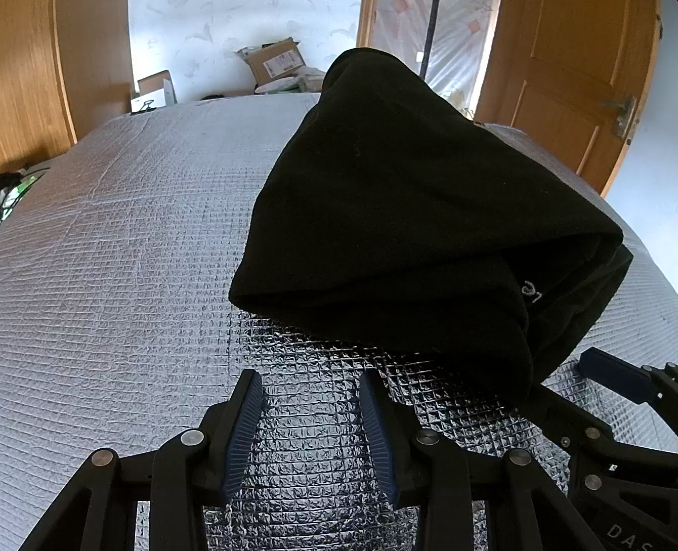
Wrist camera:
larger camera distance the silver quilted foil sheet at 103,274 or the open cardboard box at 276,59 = open cardboard box
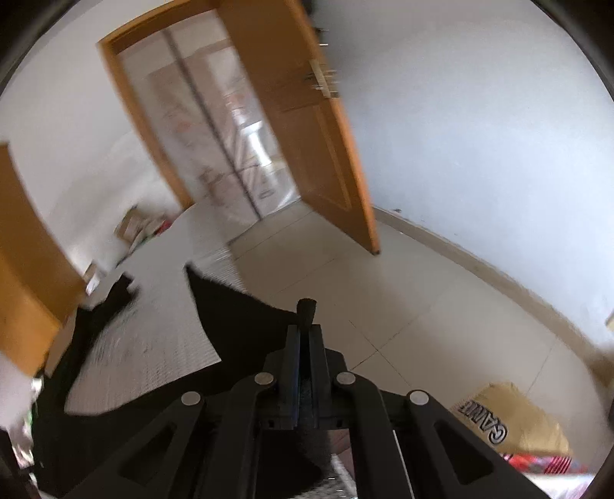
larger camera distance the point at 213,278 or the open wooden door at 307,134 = open wooden door at 307,134
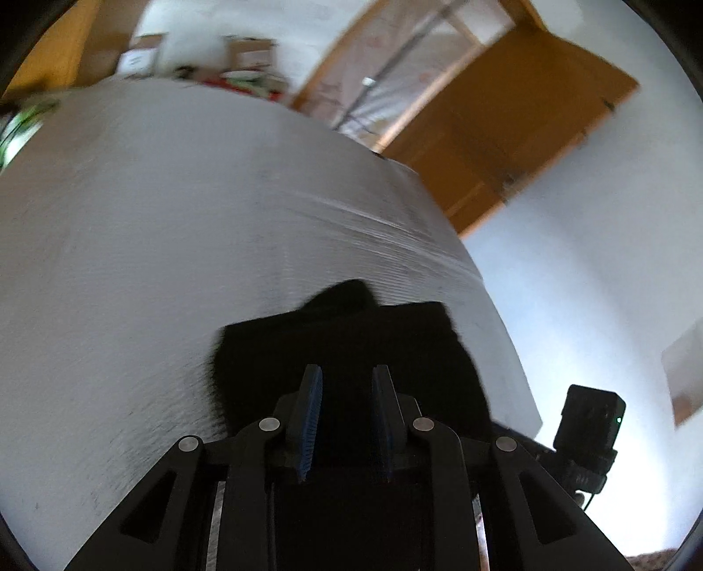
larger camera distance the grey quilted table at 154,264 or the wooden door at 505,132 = wooden door
